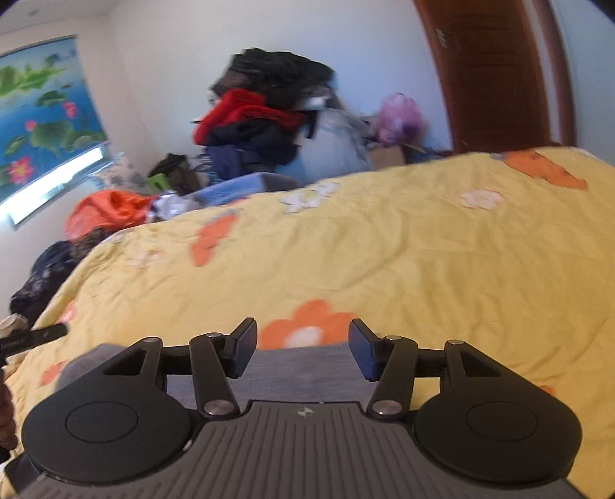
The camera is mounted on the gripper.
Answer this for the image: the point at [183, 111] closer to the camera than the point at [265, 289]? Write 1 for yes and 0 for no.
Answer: 0
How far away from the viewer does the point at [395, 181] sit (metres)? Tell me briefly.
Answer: About 0.44m from the camera.
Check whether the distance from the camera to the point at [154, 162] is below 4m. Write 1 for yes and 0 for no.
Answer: 1
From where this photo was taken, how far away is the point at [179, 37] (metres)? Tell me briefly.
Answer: I'd say 1.79m.
